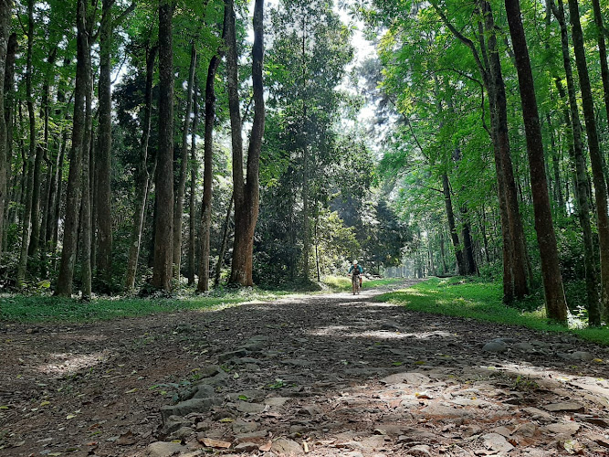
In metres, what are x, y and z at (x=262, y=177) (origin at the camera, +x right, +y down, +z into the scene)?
(-2.26, -2.73, 21.41)

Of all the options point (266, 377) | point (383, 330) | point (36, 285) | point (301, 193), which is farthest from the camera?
point (301, 193)

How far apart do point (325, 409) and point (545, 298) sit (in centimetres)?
767

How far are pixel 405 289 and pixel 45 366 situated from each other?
17.3m

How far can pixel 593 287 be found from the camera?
27.3ft

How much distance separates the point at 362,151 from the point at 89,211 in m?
17.7

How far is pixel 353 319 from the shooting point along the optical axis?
906 centimetres

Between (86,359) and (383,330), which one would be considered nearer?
(86,359)

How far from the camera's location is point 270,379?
13.5ft

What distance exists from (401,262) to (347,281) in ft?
62.4

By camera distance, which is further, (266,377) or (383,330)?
(383,330)

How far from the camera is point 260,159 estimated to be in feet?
70.2

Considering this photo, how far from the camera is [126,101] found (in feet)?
70.7

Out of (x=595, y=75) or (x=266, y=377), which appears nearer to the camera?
(x=266, y=377)

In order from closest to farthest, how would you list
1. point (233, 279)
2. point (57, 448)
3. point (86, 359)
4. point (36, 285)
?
1. point (57, 448)
2. point (86, 359)
3. point (36, 285)
4. point (233, 279)

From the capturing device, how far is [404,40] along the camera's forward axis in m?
14.3

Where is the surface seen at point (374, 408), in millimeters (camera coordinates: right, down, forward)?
(546, 1392, 3088)

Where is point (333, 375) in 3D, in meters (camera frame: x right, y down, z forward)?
(0.31, 1.54, 4.18)

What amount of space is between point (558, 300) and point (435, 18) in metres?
10.5

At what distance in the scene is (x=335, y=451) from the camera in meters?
2.44

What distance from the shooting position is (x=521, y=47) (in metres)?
8.81

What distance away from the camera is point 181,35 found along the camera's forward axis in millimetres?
17188

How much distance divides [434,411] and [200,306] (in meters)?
10.6
